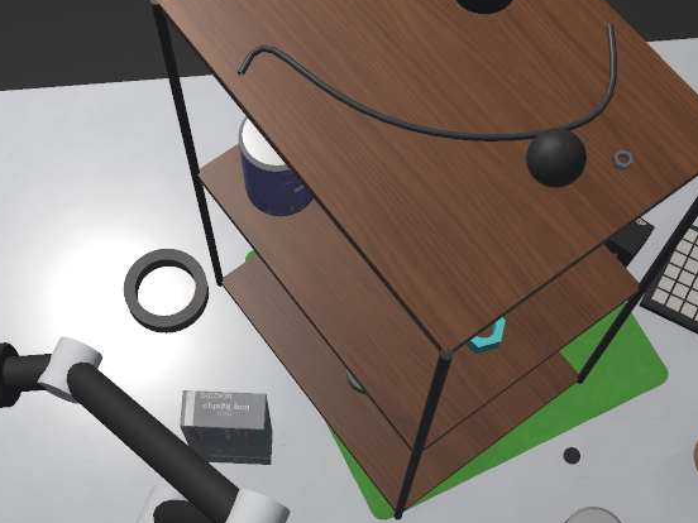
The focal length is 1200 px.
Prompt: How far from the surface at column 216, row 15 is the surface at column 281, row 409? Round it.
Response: Taking depth into account, the surface at column 281, row 409 and the surface at column 216, row 15 are 0.6 meters apart.

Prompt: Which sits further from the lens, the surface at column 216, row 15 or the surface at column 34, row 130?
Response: Between the surface at column 34, row 130 and the surface at column 216, row 15, the greater distance from the camera belongs to the surface at column 34, row 130.

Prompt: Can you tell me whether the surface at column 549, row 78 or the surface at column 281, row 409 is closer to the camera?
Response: In this photo, of the surface at column 549, row 78 and the surface at column 281, row 409, the one closer to the camera is the surface at column 549, row 78.

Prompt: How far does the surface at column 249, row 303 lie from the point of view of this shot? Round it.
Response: The depth of the surface at column 249, row 303 is 1.5 meters.

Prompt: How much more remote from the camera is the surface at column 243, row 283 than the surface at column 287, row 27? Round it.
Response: Seen from the camera, the surface at column 243, row 283 lies further off than the surface at column 287, row 27 by about 0.6 meters.

